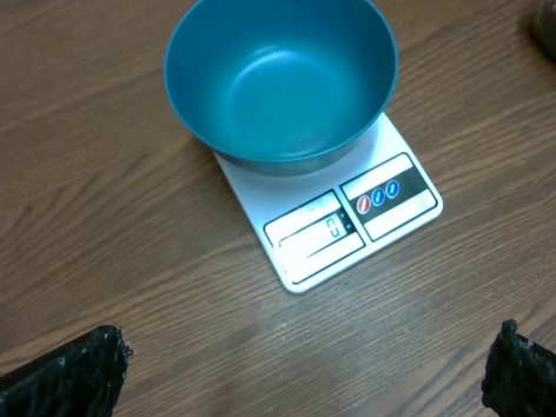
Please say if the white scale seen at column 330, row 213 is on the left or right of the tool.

right

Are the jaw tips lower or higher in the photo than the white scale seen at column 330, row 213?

lower

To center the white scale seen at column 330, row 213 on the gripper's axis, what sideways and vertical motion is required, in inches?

0.6 inches to the right / 2.7 inches down

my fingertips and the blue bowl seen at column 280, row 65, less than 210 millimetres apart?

nope

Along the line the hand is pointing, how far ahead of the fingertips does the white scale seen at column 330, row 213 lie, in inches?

8.5 inches

